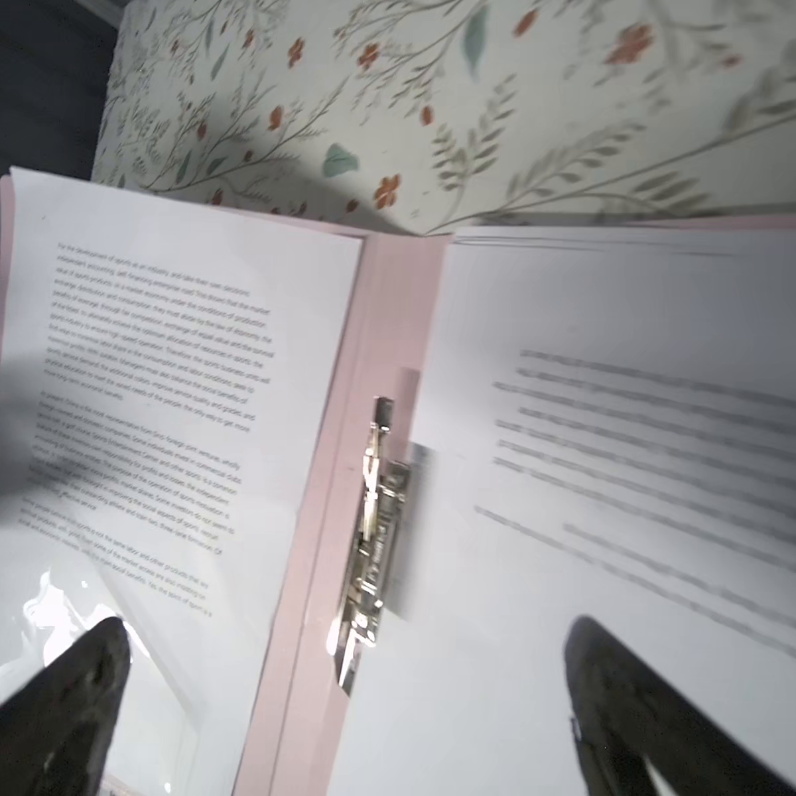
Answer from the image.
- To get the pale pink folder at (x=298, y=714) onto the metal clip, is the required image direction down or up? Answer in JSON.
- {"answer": "up"}
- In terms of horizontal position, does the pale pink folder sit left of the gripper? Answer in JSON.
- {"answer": true}
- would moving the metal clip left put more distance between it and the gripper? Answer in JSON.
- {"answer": false}
